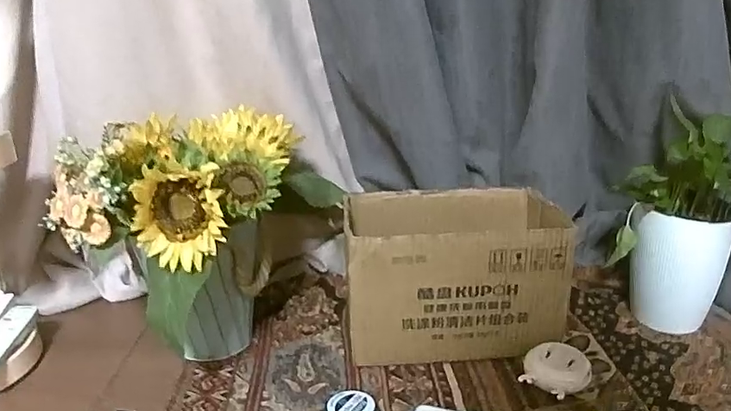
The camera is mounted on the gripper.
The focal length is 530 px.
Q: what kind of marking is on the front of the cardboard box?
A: dark printed lettering and symbols
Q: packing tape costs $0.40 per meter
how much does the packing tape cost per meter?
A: the packing tape costs $0.40 per meter.
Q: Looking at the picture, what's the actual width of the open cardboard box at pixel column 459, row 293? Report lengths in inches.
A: 9.0
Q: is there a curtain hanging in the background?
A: yes, there is
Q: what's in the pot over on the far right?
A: a green leafy plant
